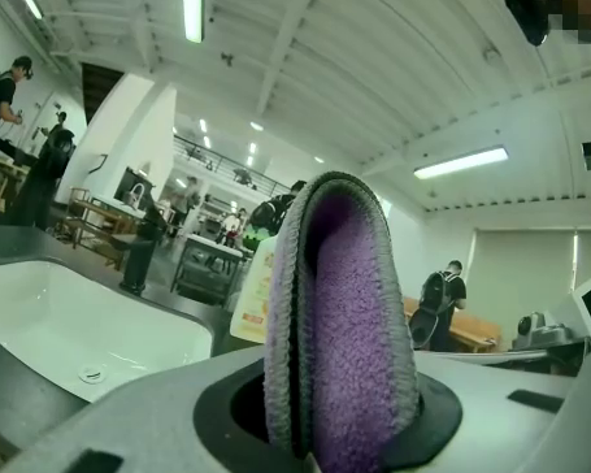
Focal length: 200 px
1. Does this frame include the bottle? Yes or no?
Yes
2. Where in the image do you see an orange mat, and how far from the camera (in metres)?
This image doesn't seem to have an orange mat in it.
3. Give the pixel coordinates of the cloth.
(337, 326)
